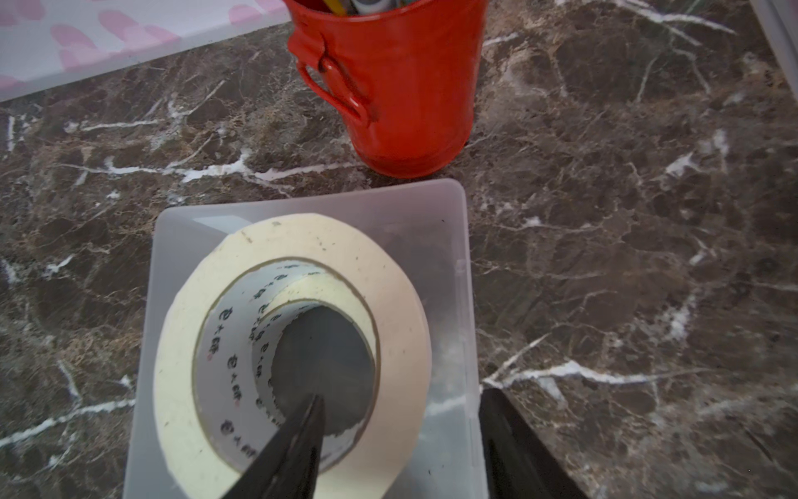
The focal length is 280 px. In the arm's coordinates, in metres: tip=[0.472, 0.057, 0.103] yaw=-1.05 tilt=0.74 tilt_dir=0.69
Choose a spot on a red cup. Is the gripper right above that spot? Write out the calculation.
Red cup: at (395, 61)
Spot straight below the gripper: (400, 404)
Offset right in the image ≈ 0.001 m
Offset up in the image ≈ 0.120 m
Image right, in the arm's axes = (cos(yaw), sin(yaw)) = (cos(-1.05), sin(-1.05)) = (0.498, -0.867)
Image up, in the arm's axes = (-sin(yaw), cos(yaw)) = (0.867, 0.498)
Move = offset right × image right + offset up × image up = 0.001 × (0.498, -0.867) + 0.120 × (0.867, 0.498) = (0.105, 0.059) m
Target = tip + move = (0.472, 0.057) + (0.105, 0.059) = (0.577, 0.116) m
Distance to move = √(0.105² + 0.059²) = 0.120 m
Lined up (within 0.02 m)? 0.120 ≥ 0.02, so no
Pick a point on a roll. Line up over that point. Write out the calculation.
Roll: at (292, 264)
Spot straight below the gripper: (400, 404)
Offset right in the image ≈ -0.049 m
Offset up in the image ≈ 0.051 m
Image right, in the arm's axes = (cos(yaw), sin(yaw)) = (cos(-1.05), sin(-1.05)) = (0.498, -0.867)
Image up, in the arm's axes = (-sin(yaw), cos(yaw)) = (0.867, 0.498)
Move = offset right × image right + offset up × image up = -0.049 × (0.498, -0.867) + 0.051 × (0.867, 0.498) = (0.020, 0.068) m
Target = tip + move = (0.472, 0.057) + (0.020, 0.068) = (0.492, 0.125) m
Distance to move = √(0.020² + 0.068²) = 0.071 m
Lined up to begin with (within 0.02 m)? 0.071 ≥ 0.02, so no
